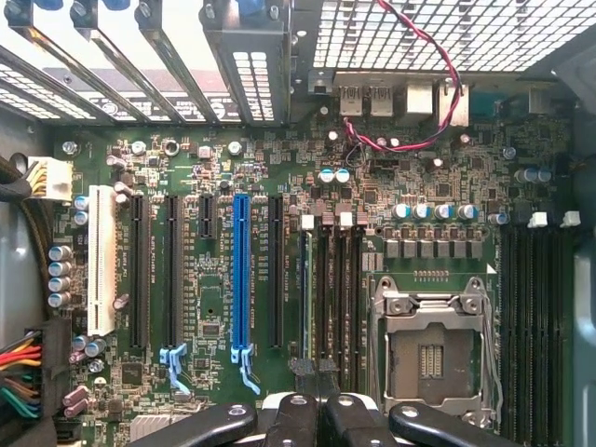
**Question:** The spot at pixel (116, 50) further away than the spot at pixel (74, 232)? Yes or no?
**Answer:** No

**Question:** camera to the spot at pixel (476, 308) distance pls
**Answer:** The spot at pixel (476, 308) appears at a camera distance of 22.3 cm.

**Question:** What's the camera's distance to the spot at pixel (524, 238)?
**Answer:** The depth at the spot at pixel (524, 238) is 22.6 cm.

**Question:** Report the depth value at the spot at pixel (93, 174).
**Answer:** In this image, the depth of the spot at pixel (93, 174) is roughly 22.4 cm.

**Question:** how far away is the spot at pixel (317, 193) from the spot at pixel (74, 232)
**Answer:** As the crow flies, the spot at pixel (74, 232) to the spot at pixel (317, 193) is 15.1 cm.

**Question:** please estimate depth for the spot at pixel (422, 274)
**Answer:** From where the picture was taken, the spot at pixel (422, 274) is about 22.8 cm away.

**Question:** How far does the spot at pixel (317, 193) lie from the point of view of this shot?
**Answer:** The camera sees the spot at pixel (317, 193) at a depth of 22.8 cm.

